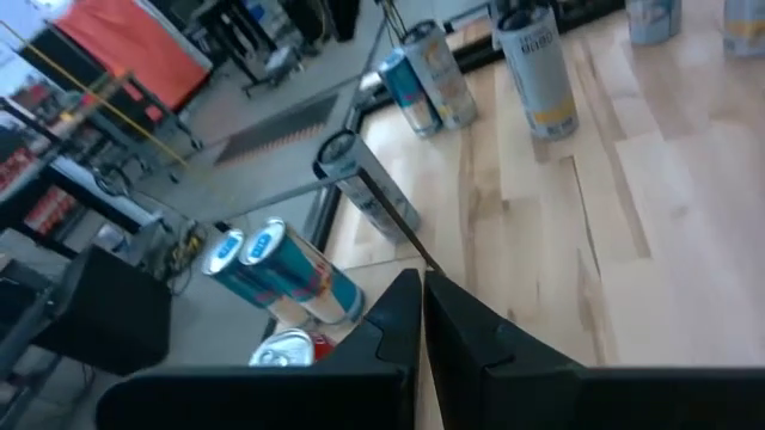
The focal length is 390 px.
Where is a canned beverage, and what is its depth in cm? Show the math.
Location: (426, 48)
Edges: (416, 26), (465, 125)
Span in the image = sqrt((465 - 416)^2 + (125 - 26)^2) = 110 px
Actual span ≈ 15.9 cm
Depth = focal length * actual span / span in the image = 390 * 15.9 / 110 = 56.4 cm
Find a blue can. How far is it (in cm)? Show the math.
Location: (280, 257)
Edges: (288, 295), (323, 255)
Span in the image = sqrt((323 - 288)^2 + (295 - 255)^2) = 53 px
Actual span ≈ 4.8 cm
Depth = focal length * actual span / span in the image = 390 * 4.8 / 53 = 35.3 cm
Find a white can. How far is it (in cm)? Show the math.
Location: (527, 30)
Edges: (514, 79), (564, 68)
Span in the image = sqrt((564 - 514)^2 + (79 - 68)^2) = 51 px
Actual span ≈ 5.4 cm
Depth = focal length * actual span / span in the image = 390 * 5.4 / 51 = 41.3 cm
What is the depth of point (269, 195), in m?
2.642
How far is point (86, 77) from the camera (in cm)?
405.6
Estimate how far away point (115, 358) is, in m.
2.004
